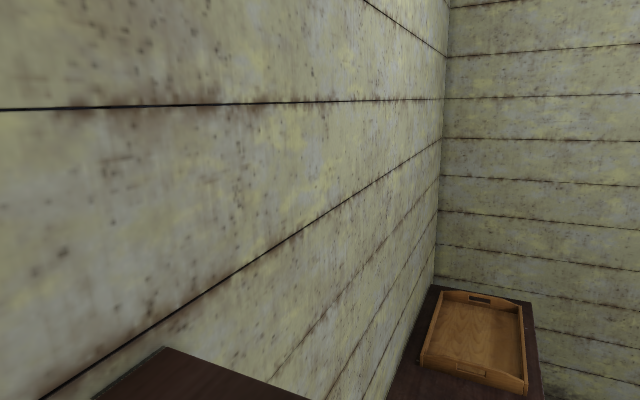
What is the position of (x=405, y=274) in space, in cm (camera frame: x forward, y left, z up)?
(118.4, -27.9, -24.3)

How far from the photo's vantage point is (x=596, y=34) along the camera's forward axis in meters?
1.317

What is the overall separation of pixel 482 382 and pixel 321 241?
0.890 m

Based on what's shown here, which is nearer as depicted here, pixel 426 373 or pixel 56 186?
pixel 56 186

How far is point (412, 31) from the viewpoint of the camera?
3.168ft

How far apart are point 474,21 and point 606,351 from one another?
1.502 m

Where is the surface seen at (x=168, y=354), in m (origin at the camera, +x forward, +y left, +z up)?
(0.287, 0.120, -0.122)

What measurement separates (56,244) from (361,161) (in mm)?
546

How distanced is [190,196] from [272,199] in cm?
12.9

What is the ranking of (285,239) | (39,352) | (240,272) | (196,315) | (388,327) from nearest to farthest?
(39,352)
(196,315)
(240,272)
(285,239)
(388,327)

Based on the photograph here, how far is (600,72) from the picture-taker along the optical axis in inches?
52.69

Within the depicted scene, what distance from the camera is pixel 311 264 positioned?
540 mm

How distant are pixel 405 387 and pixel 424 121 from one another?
2.810 feet

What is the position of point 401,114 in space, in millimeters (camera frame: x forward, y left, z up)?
(945, -212, 223)

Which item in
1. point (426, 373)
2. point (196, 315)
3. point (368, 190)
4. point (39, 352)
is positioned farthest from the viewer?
point (426, 373)

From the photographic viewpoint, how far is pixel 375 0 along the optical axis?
685mm

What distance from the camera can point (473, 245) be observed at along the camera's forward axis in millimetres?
1692

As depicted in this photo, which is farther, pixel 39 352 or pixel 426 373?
pixel 426 373

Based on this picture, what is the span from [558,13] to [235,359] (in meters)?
1.620

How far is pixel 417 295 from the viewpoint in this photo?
56.42 inches

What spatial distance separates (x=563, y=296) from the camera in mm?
1577

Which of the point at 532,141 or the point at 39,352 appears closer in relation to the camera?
the point at 39,352

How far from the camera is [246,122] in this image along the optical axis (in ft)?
1.223
